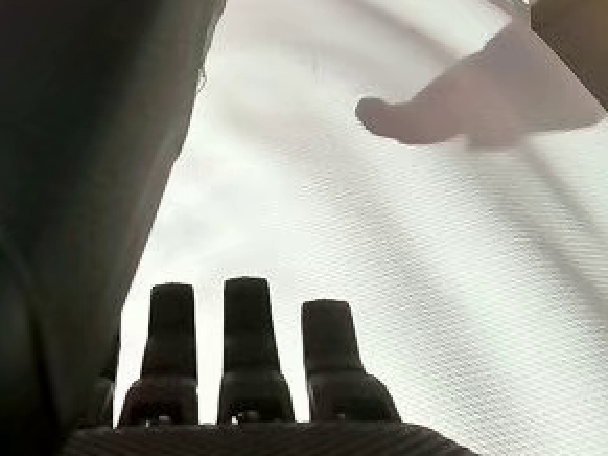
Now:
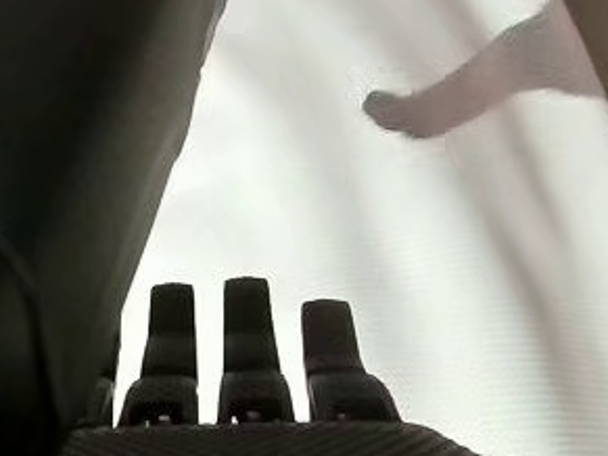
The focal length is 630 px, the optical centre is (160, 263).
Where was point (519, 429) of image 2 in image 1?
out of view
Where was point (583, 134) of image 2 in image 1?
[594, 145]
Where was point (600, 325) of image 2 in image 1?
out of view
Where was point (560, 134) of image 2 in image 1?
[572, 148]
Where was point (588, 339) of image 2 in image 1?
out of view
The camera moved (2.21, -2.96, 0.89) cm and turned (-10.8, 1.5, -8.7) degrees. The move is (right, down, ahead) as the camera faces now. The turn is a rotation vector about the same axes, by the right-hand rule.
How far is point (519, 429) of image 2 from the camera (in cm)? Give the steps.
Same point in image 1: out of view, so can't triangulate
Depth by eye ~ 29.5 cm
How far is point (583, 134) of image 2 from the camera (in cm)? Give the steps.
Same point in image 1: (594, 145)
Lens distortion: too large to triangulate
Depth by eye ~ 37.5 cm
